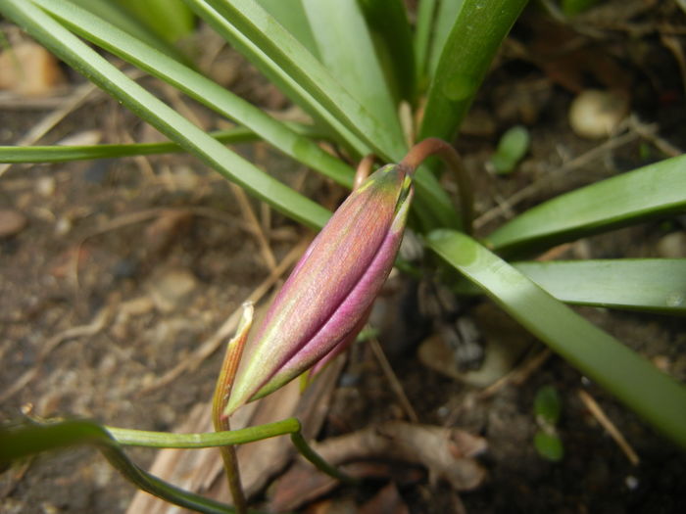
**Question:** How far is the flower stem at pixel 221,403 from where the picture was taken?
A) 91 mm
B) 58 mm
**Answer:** A

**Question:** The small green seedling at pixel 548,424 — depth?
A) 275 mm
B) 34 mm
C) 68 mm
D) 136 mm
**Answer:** D

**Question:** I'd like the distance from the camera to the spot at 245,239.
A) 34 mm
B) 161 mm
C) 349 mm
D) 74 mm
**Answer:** B

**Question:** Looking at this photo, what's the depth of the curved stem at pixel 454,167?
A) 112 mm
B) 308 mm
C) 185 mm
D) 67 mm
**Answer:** A

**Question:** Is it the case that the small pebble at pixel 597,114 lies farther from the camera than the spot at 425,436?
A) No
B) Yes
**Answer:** B

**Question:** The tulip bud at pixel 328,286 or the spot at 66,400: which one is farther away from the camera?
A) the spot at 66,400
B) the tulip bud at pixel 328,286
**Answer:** A

